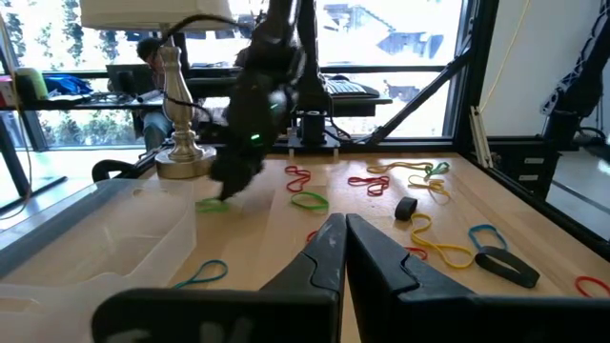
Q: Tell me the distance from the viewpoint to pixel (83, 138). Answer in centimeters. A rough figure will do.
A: Pixel (83, 138) has a depth from the camera of 330 cm.
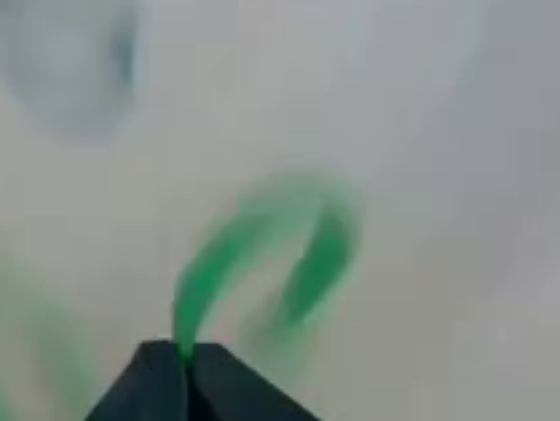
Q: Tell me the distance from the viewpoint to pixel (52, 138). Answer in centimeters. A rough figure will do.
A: Pixel (52, 138) has a depth from the camera of 20 cm.
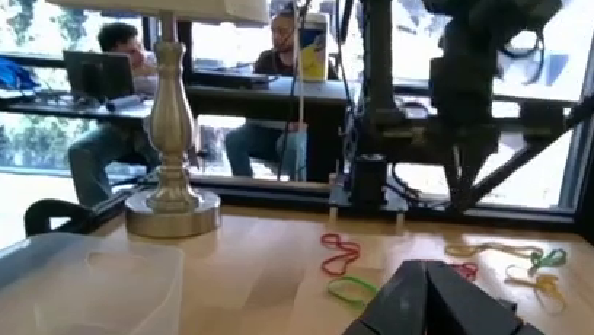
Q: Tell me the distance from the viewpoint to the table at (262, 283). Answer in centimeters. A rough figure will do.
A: The table at (262, 283) has a depth from the camera of 52 cm.
